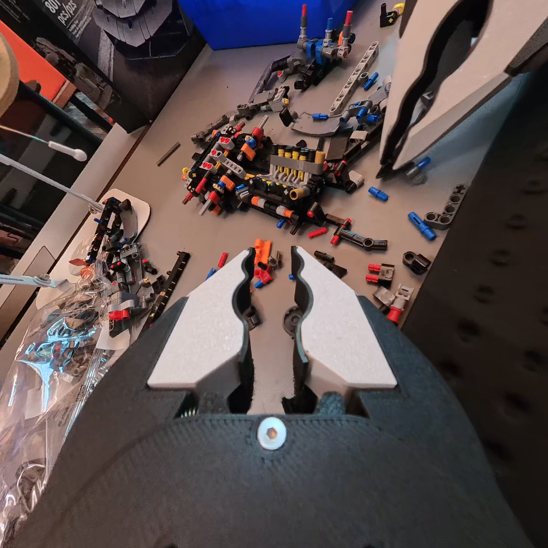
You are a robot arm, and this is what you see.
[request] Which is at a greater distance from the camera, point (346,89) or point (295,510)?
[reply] point (346,89)
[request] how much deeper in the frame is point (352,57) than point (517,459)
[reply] 157 mm
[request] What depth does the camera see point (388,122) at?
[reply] 151 mm
